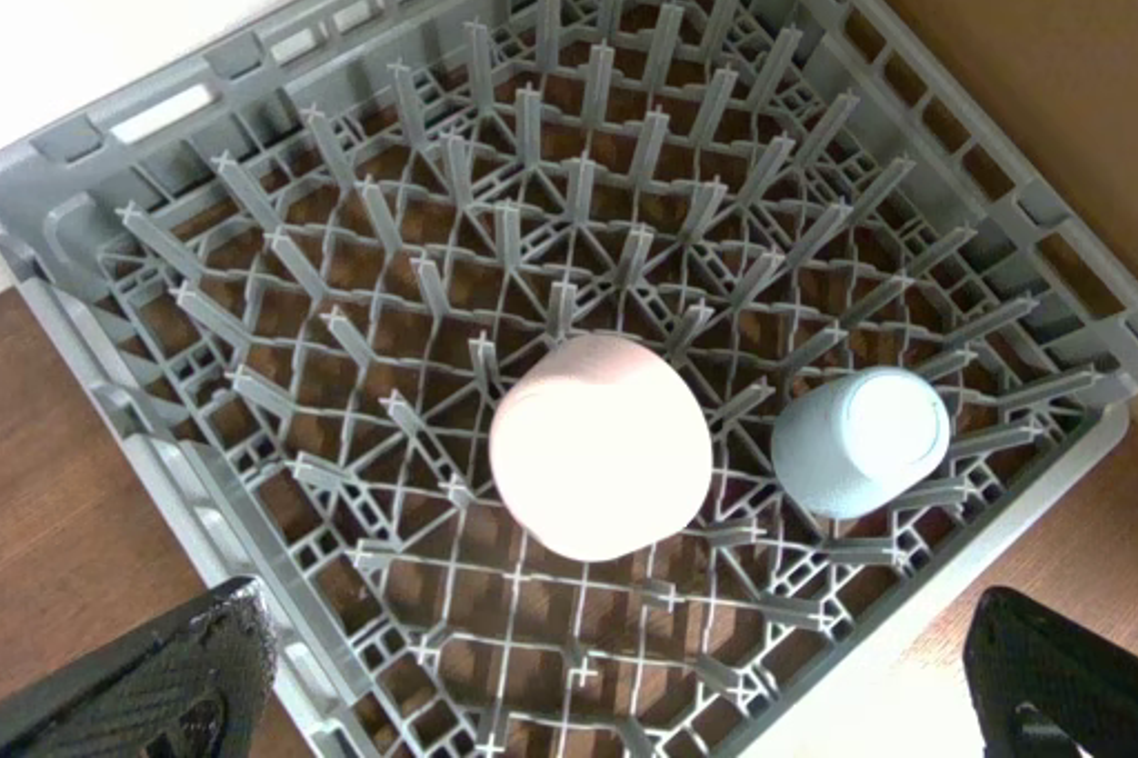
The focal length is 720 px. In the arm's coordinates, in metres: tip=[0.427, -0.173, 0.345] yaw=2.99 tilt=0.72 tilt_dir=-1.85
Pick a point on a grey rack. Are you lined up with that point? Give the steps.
Grey rack: pixel (510, 154)
Spot straight below the gripper: (547, 578)
Gap right in the picture ≈ -0.034 m
Gap up in the picture ≈ 0.276 m
Picture right, in the arm's axes = (cos(yaw), sin(yaw)) = (cos(2.99), sin(2.99)) = (-0.989, 0.151)
Picture up, in the arm's axes = (-sin(yaw), cos(yaw)) = (-0.151, -0.989)
Move = gap right · picture right + gap up · picture up = -0.034 · (-0.989, 0.151) + 0.276 · (-0.151, -0.989) = (-0.008, -0.278) m
New position = tip + move = (0.427, -0.173) + (-0.008, -0.278) = (0.419, -0.451) m
Distance to move = √((-0.008)² + (-0.278)²) = 0.278 m
Lined up (within 0.02 m)? 0.278 ≥ 0.02, so no
